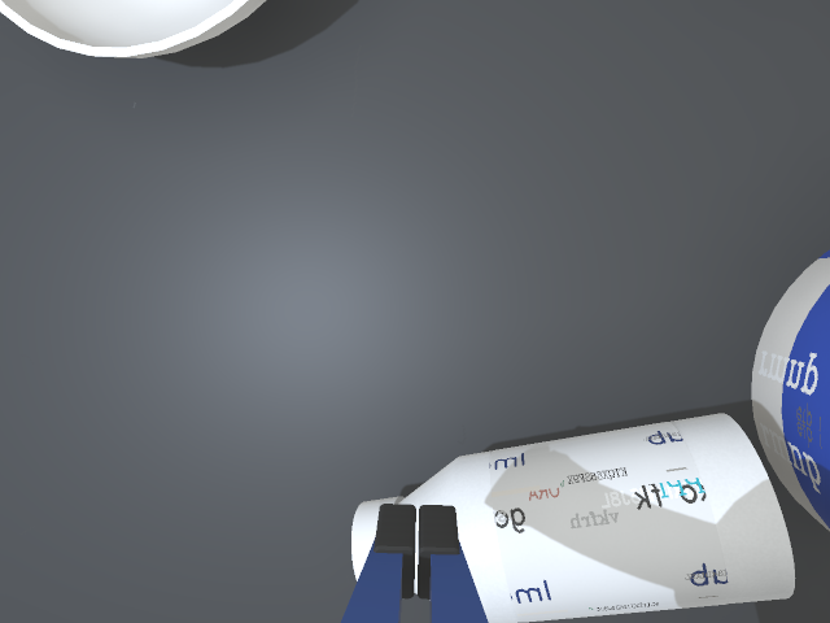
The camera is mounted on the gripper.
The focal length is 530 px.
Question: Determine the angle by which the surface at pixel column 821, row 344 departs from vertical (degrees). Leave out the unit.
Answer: 1

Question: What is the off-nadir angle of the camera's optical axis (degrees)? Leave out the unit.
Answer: 13

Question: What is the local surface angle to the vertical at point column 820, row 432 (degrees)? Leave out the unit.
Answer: 1

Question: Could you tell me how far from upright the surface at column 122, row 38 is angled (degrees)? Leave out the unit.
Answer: 41

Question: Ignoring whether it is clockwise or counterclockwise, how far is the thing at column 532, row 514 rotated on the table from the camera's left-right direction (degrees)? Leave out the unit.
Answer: 14

